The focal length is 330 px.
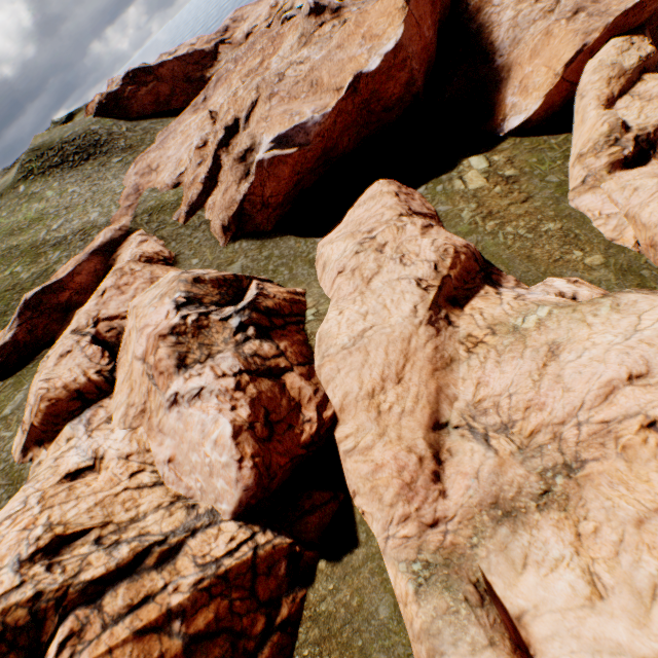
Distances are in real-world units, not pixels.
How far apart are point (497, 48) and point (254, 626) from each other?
47.2 meters

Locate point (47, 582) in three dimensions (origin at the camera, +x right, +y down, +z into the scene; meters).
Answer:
(-9.85, 8.88, 11.52)

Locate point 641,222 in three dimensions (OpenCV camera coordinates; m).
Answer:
(17.74, -6.05, 18.70)

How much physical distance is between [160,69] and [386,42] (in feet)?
157

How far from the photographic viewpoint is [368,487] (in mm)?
14703

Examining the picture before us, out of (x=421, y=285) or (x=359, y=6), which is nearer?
(x=421, y=285)

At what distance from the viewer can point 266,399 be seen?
16.1 metres

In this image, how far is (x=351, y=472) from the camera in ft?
50.3

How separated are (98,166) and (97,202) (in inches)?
436

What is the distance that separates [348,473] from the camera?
1555 centimetres

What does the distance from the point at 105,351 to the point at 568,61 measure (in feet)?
133

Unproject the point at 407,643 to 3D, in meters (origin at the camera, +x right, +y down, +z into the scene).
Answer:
(2.83, 11.28, 11.82)

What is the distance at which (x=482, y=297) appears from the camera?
17.8m

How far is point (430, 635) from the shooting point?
10.9 meters

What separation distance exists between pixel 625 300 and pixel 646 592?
32.1 ft

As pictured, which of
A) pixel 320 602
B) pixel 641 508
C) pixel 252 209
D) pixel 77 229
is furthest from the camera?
pixel 77 229

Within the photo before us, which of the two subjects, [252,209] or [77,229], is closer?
[252,209]

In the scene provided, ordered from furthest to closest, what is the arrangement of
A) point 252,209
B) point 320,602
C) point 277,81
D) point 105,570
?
point 277,81 → point 252,209 → point 320,602 → point 105,570

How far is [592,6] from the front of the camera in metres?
26.4

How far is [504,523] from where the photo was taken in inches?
492

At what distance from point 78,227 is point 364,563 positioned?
44188 mm

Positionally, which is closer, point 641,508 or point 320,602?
point 641,508

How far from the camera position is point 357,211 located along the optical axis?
26.0m
